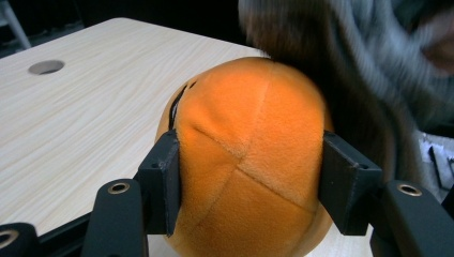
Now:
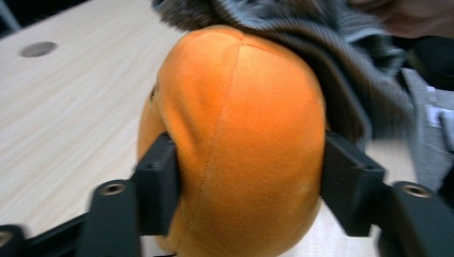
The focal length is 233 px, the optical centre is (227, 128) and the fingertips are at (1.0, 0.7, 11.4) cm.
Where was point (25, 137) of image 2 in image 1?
[25, 154]
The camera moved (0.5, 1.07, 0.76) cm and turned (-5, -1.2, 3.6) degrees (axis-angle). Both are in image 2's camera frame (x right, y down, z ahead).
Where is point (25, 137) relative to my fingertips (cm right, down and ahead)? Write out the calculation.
In image 1: (25, 154)
Lens distortion: small, but the point shifts too little to triangulate reliably
Depth by eye ≈ 24.0 cm
Right of the camera ≈ -21.0 cm
Down from the camera ≈ 0.9 cm
Offset = (right, down, depth) − fingertips = (-21.0, 0.9, 24.0) − (1.0, 0.7, 11.4) = (-22.0, 0.2, 12.6) cm
Between the fingers? no
